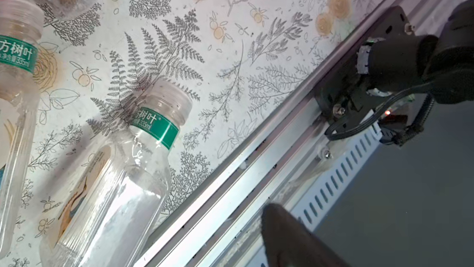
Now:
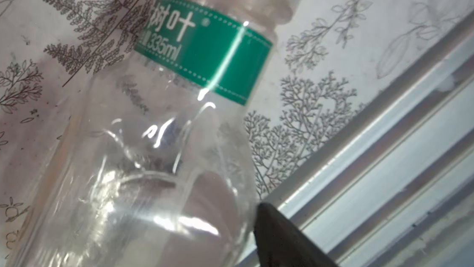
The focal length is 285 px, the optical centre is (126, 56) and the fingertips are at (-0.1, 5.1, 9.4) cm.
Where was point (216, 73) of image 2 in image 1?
[162, 136]
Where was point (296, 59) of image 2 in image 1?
[187, 143]
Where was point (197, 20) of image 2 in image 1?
[157, 117]
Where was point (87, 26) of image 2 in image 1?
[106, 113]
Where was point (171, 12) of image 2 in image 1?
[148, 113]
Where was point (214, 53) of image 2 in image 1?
[161, 129]
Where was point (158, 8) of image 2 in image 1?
[143, 111]
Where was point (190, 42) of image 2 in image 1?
[154, 124]
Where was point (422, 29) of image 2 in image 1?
[232, 139]
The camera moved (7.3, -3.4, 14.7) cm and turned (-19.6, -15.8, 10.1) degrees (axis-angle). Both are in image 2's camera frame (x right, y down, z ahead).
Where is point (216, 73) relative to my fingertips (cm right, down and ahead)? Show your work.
Match in image 1: (162, 136)
Lens distortion: small, but non-square pixels can throw off triangulation
Depth ≈ 7.7 cm
Right of the camera = (x - centre x) × depth / focal length = (216 - 126) × 7.7 / 285 = 2.4 cm
Down from the camera = (y - centre y) × depth / focal length = (73 - 56) × 7.7 / 285 = 0.5 cm
Offset = (right, down, depth) - fingertips = (2.4, 0.5, 7.7) - (-0.1, 5.1, 9.4) = (2.5, -4.6, -1.7) cm
Would closing now pinch that exact spot? no
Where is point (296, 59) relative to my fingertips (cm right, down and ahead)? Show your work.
Match in image 1: (187, 143)
Lens distortion: small, but non-square pixels can throw off triangulation
Depth ≈ 12.3 cm
Right of the camera = (x - centre x) × depth / focal length = (296 - 126) × 12.3 / 285 = 7.3 cm
Down from the camera = (y - centre y) × depth / focal length = (59 - 56) × 12.3 / 285 = 0.1 cm
Offset = (right, down, depth) - fingertips = (7.3, 0.1, 12.3) - (-0.1, 5.1, 9.4) = (7.4, -5.0, 2.9) cm
Would closing now pinch that exact spot? no
